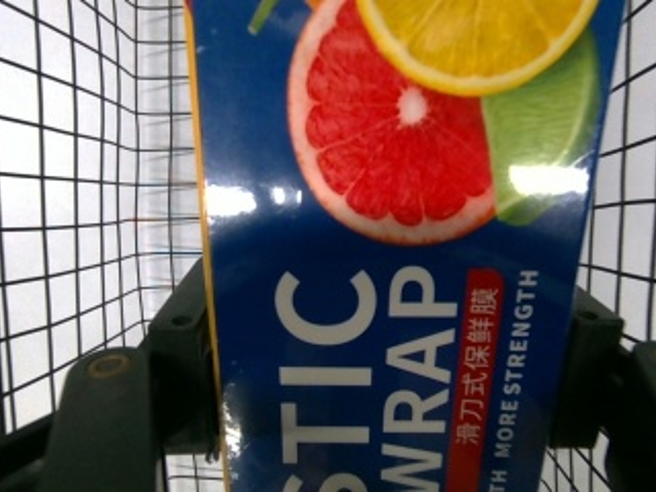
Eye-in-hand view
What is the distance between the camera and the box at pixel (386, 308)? About 57 mm.
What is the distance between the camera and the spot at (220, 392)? About 61 mm.
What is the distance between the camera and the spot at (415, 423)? About 61 mm.
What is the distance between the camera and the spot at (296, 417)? About 61 mm.
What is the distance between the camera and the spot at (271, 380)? About 60 mm.
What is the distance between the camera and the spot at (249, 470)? About 63 mm.
